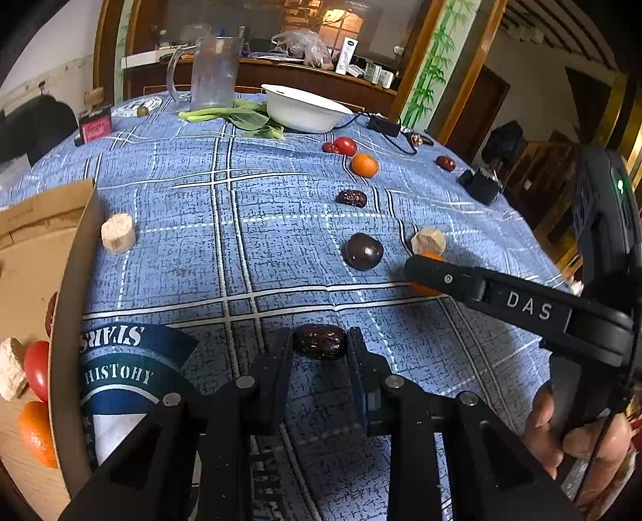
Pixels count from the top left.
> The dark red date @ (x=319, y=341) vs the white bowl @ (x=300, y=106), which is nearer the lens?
The dark red date
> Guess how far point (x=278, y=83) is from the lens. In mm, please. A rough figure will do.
701 mm
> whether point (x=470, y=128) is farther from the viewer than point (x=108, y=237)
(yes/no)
Yes
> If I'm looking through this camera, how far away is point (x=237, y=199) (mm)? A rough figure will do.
194 mm
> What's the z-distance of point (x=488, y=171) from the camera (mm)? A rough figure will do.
358 mm
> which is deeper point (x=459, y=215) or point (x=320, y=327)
Point (x=459, y=215)
